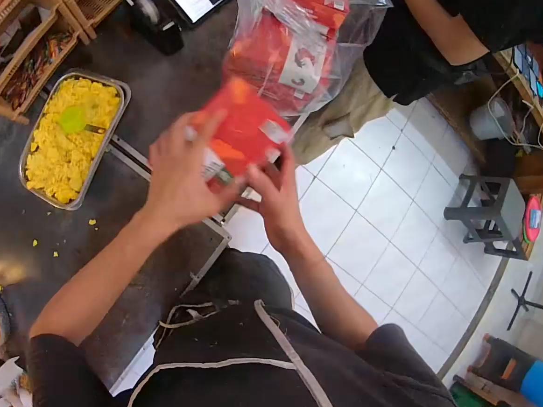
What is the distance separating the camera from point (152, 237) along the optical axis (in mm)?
311

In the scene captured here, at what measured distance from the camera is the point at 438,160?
168.2 cm

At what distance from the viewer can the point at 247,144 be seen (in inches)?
14.51

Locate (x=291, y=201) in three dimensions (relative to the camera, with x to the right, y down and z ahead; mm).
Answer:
(26, -2, 362)

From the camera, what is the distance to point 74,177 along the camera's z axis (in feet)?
1.668

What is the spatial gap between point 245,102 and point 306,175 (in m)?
1.169

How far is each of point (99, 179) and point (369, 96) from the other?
0.703 metres

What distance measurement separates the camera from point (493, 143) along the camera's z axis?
1637mm

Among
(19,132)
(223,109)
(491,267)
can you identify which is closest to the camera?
(223,109)

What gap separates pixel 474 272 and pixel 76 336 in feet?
7.807

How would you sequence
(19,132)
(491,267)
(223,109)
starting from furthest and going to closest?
(491,267)
(19,132)
(223,109)

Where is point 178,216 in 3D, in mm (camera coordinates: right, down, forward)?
(-109, 15, 323)

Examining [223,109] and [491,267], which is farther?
[491,267]

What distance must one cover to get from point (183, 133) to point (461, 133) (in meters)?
2.055

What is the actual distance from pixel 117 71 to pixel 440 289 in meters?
2.151

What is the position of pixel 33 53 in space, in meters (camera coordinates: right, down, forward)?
(-0.629, -0.423, 0.494)

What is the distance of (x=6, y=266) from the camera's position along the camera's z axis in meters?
0.497

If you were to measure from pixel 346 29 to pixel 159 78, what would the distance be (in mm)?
439

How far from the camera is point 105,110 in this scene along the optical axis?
20.44 inches

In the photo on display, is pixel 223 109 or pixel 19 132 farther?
pixel 19 132

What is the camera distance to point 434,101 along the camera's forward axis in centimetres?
161.0

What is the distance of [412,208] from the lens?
162.3 cm
